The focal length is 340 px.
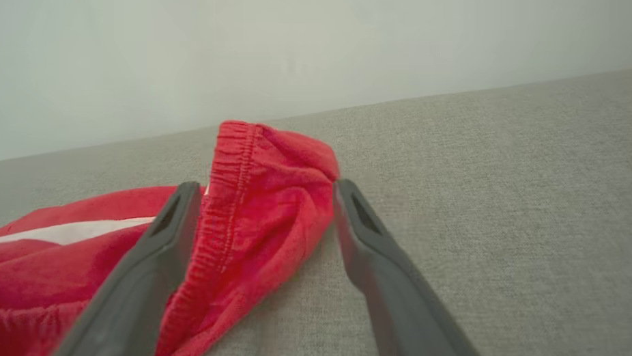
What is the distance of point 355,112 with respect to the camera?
1.128 feet

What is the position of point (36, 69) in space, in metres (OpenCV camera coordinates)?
(-0.467, -0.183, 0.507)

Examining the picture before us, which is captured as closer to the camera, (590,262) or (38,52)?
(590,262)

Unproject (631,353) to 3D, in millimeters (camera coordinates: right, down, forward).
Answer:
(117, 65, 129)

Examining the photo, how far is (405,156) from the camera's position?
25.1 cm

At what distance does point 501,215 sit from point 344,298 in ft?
0.32

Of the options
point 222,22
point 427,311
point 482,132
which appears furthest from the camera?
point 222,22

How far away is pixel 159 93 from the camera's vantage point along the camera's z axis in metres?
0.52

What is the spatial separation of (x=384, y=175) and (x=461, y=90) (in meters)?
0.32

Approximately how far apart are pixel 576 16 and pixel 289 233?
469 mm

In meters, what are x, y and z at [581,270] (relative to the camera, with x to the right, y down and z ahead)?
(0.119, 0.041, 0.158)

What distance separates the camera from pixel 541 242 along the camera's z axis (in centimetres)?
17.3

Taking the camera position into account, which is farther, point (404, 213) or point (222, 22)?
point (222, 22)

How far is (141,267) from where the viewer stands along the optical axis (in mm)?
74

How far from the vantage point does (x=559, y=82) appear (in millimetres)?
323

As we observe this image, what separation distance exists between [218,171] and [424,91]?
1.332ft

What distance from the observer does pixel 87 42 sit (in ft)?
1.57

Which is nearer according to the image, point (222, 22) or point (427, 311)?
point (427, 311)

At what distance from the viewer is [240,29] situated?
18.14 inches

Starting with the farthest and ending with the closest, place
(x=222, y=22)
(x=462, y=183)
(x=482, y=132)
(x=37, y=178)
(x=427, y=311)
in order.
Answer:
(x=222, y=22) → (x=37, y=178) → (x=482, y=132) → (x=462, y=183) → (x=427, y=311)

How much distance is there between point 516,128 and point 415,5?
0.828 feet

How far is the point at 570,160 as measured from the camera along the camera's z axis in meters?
0.22

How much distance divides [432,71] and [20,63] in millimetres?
654
